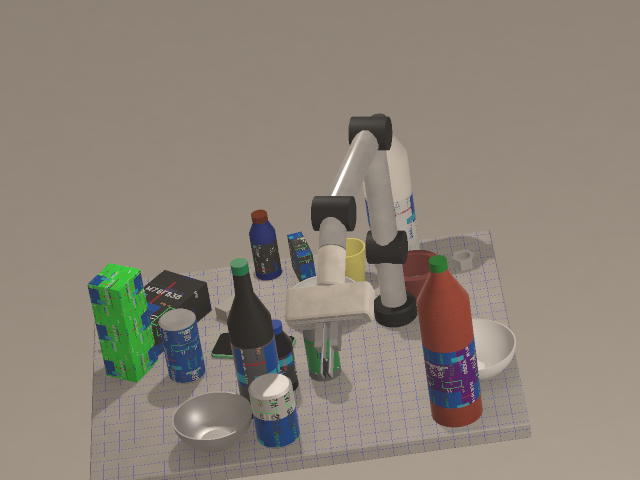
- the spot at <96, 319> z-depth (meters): 4.69
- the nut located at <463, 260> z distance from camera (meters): 4.89
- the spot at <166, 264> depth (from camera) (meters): 6.66
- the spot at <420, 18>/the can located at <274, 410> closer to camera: can located at <274, 410>
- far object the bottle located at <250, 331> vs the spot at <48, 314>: spot at <48, 314>
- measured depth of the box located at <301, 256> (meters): 4.87
